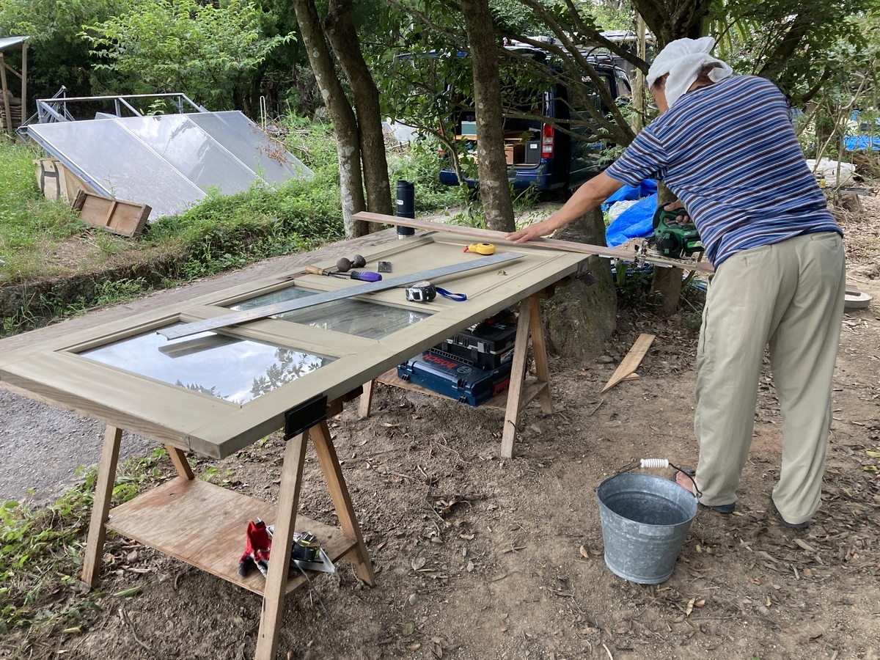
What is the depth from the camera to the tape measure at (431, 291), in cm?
239.2
